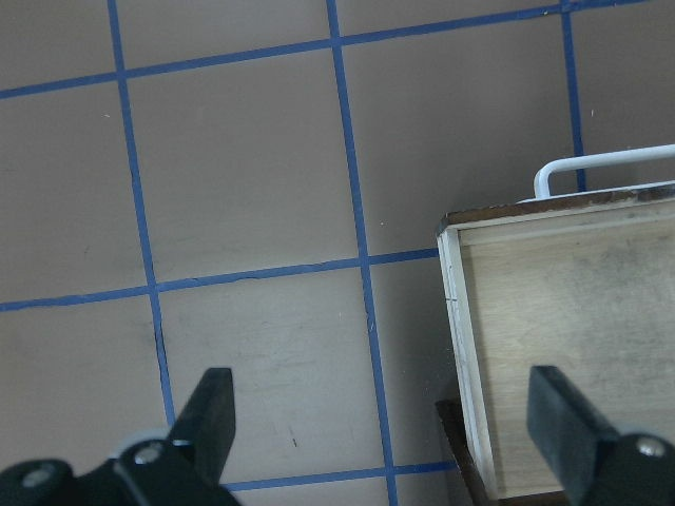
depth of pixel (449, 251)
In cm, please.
38.5 centimeters
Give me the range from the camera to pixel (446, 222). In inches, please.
14.7 inches
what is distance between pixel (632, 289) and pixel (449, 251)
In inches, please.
6.7 inches
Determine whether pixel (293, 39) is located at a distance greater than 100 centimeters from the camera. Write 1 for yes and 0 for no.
0
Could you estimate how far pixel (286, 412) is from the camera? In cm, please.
55.4 centimeters
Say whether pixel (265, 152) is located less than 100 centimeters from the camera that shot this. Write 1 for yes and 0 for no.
1
